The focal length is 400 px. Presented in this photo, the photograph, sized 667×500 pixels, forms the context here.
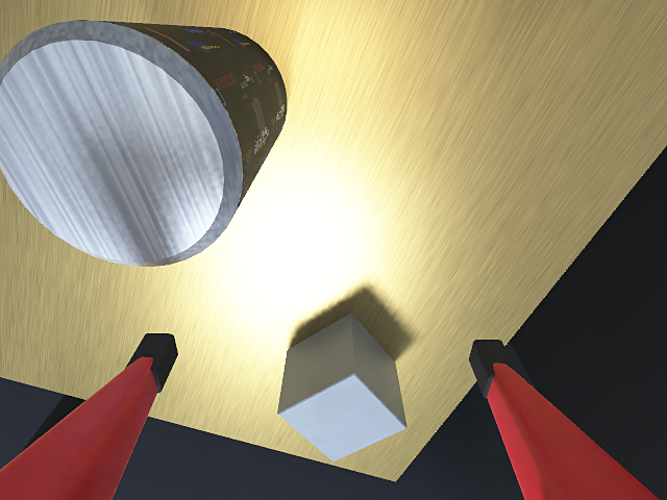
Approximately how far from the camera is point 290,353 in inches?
11.26

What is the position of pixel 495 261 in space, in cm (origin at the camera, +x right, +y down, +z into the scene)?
(10.4, 0.8, 25.8)

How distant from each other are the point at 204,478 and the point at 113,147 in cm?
217.1

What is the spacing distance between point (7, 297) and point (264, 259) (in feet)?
0.589

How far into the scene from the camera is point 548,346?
0.621 m

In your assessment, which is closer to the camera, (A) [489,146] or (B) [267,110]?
(B) [267,110]

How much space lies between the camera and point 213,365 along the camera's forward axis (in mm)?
301

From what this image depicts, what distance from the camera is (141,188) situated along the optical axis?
4.22 inches

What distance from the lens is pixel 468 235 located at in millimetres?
249

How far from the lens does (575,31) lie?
0.196 m

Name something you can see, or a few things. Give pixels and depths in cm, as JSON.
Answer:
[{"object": "cube", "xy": [341, 390], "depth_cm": 23.3}, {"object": "can", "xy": [137, 133], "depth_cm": 10.0}]

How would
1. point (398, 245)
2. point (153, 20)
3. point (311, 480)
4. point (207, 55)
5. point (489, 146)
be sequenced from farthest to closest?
point (311, 480) → point (398, 245) → point (489, 146) → point (153, 20) → point (207, 55)

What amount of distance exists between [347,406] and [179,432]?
1784 millimetres

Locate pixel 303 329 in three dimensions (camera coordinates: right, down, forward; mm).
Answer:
(-21, 57, 285)

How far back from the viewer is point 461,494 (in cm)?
193.7

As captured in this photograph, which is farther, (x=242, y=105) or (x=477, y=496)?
(x=477, y=496)

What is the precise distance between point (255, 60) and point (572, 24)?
155 mm

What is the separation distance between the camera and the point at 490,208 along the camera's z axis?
9.47 inches
